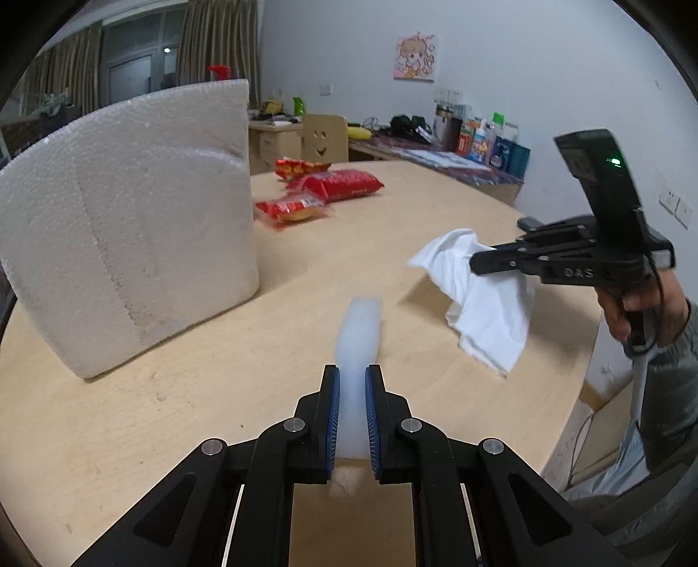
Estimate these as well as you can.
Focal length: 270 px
What's the depth of the spot at pixel (278, 123) in this frame?
1.336 meters
So how far away from us is the spot at pixel (483, 402) in this picture?
0.147 meters
I'm checking: the spot at pixel (191, 337) further than 0.4 meters from the camera? (Y/N)
N
